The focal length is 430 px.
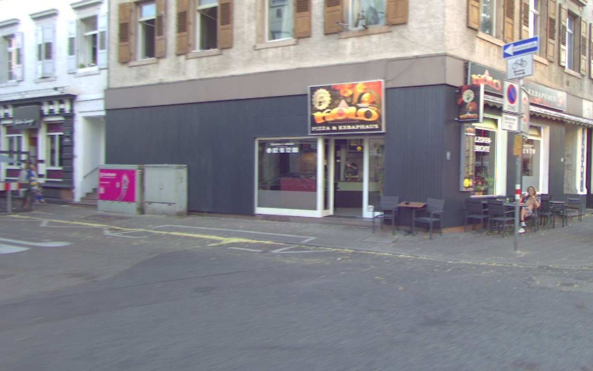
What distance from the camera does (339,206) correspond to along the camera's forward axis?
1529cm

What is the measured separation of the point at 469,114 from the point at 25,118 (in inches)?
719

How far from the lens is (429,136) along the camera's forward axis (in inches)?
411

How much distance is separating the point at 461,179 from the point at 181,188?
876 centimetres

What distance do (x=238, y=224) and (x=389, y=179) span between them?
4.38 meters

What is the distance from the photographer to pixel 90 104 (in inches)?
696

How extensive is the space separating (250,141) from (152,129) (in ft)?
14.0

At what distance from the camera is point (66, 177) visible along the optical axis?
723 inches

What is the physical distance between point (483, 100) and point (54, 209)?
14.9 meters

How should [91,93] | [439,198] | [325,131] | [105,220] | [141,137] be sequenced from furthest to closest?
[91,93] → [141,137] → [105,220] → [325,131] → [439,198]

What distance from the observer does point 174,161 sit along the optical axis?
1491cm

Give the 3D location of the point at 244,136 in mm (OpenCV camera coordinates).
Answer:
(-1550, -1453, 13385)

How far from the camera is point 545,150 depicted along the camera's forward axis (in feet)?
45.4

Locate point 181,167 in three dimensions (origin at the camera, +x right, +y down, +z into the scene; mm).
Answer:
(-3690, -568, 14480)

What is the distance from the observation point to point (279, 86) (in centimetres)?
1268

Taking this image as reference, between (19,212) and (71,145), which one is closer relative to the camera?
(19,212)

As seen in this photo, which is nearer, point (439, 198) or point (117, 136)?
point (439, 198)

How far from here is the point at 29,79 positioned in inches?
781

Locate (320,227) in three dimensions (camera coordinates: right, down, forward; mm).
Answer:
(636, 1073, 11389)

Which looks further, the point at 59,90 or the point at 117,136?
the point at 59,90

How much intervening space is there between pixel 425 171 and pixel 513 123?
2739 millimetres

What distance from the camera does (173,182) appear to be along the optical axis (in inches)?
562

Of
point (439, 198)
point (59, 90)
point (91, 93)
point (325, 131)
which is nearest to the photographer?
point (439, 198)
